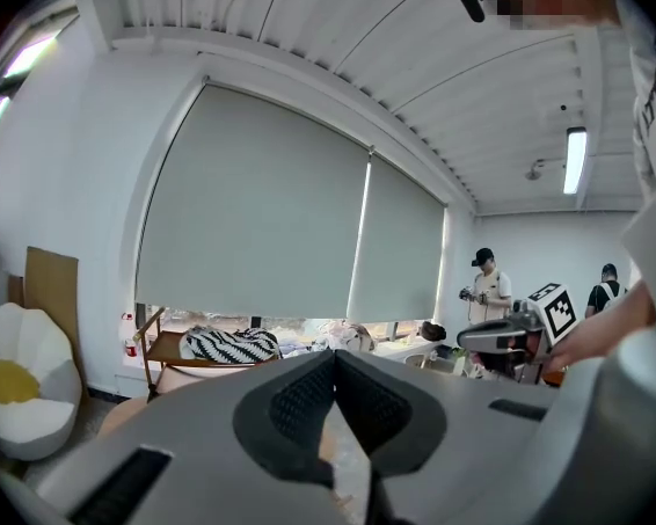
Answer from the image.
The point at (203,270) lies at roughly 1.077 meters from the camera.
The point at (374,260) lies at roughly 1.784 meters from the camera.
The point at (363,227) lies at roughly 1.694 meters from the camera.
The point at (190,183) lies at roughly 0.996 meters from the camera.
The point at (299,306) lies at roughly 1.422 meters from the camera.
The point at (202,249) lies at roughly 1.069 meters from the camera.
